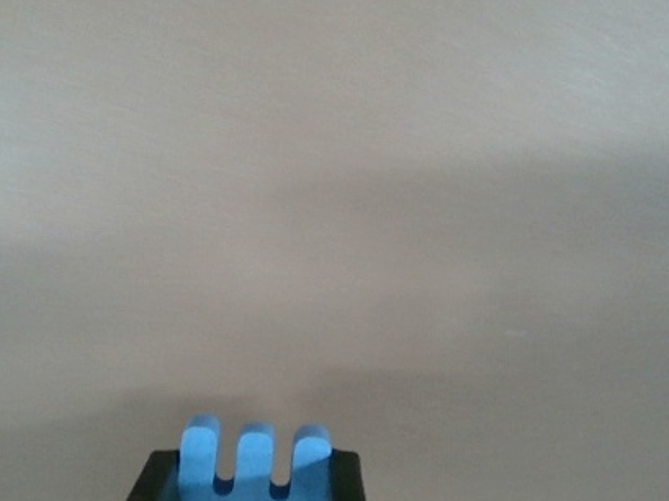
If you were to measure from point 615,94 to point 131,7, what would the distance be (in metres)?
0.151

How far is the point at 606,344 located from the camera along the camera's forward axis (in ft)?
0.697

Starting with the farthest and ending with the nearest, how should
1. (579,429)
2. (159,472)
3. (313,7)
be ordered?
(579,429) > (313,7) > (159,472)

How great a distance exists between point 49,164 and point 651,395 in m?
0.211

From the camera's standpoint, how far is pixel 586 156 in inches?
8.04

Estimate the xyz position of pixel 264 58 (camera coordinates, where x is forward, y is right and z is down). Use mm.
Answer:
(196, -22, -59)

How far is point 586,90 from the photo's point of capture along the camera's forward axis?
0.661 feet

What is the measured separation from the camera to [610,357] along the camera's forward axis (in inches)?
8.40

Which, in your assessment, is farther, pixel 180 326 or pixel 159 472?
pixel 180 326

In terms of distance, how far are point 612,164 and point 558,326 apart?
5.4 centimetres

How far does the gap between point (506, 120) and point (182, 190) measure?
0.341 ft

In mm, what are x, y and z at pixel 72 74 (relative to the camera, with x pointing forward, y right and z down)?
(194, -82, -55)

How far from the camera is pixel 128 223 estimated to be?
0.659 ft

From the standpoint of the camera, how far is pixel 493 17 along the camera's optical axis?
7.78 inches

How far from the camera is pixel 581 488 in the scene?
0.219m

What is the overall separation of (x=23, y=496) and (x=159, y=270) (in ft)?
0.310

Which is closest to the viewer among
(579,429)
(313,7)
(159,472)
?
(159,472)

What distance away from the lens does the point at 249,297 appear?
0.673 feet

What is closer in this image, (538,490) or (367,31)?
(367,31)

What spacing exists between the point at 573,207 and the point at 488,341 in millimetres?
50

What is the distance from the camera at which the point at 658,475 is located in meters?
0.219

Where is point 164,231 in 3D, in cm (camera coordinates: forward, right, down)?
(20.2, -5.5, -0.6)
